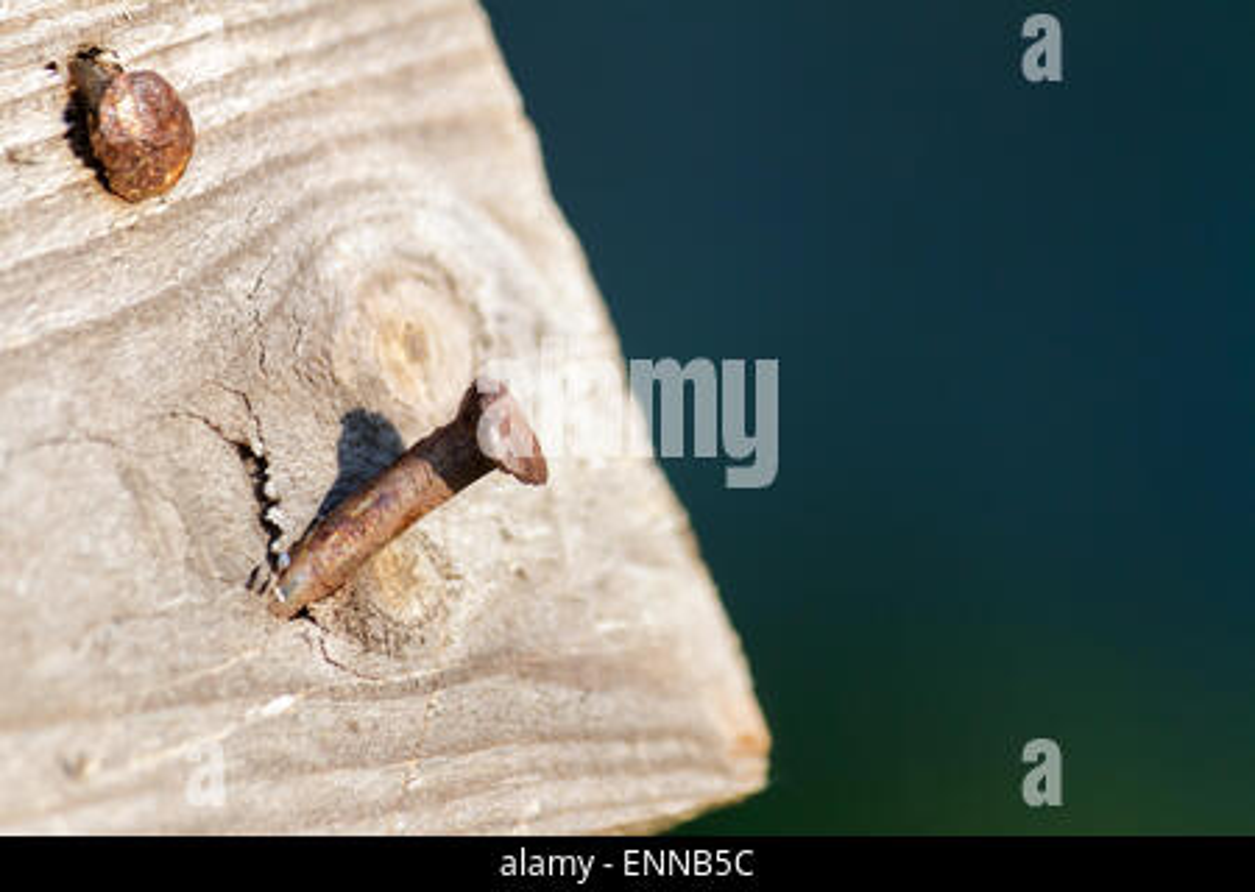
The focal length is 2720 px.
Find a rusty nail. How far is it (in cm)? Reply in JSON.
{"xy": [411, 494], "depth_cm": 21.0}
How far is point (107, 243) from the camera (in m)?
0.205
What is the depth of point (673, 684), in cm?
25.3
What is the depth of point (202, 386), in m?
0.210
